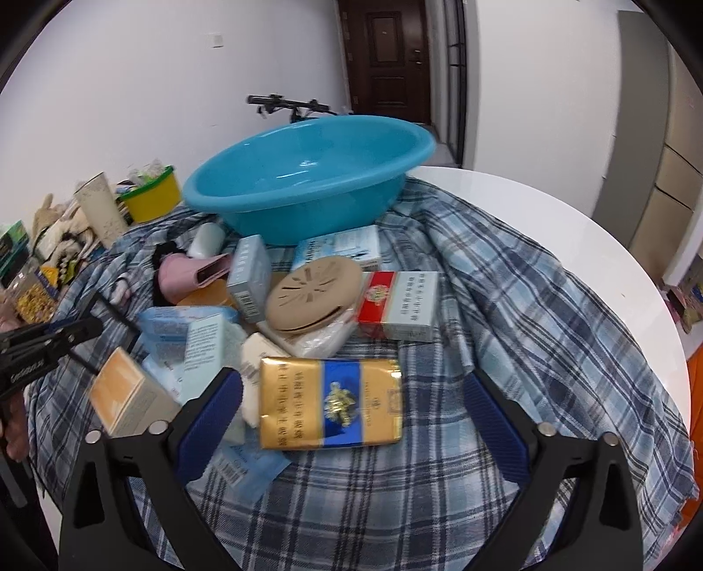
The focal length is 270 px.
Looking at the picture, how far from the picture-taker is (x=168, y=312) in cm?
17.5

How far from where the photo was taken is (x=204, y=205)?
0.23 m

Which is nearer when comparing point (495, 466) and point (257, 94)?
point (495, 466)

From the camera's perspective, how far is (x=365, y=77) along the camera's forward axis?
9.520ft

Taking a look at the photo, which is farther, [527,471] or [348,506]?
[348,506]

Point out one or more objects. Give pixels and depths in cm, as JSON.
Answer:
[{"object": "counter", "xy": [549, 210], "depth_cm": 34.1}, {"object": "tan round lid", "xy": [314, 294], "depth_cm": 18.6}, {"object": "gold-and-blue pack", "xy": [330, 402], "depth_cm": 14.2}, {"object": "red-and-white pack", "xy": [398, 302], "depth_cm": 20.2}]

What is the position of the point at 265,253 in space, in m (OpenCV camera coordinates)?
(-0.078, -0.037, 0.240)

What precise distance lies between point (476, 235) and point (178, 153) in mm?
1106

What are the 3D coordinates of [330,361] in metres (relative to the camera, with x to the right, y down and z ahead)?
(-0.011, 0.039, 0.152)

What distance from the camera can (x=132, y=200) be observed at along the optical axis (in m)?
0.41

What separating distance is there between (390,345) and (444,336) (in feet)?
0.14

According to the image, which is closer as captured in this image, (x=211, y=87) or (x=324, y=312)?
(x=324, y=312)

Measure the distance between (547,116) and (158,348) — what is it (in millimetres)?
1747

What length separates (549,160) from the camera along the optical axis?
1112mm

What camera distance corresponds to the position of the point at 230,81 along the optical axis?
969 millimetres

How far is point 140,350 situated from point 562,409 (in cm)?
40.6

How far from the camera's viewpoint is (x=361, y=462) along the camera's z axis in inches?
6.11

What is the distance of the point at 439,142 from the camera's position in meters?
2.75
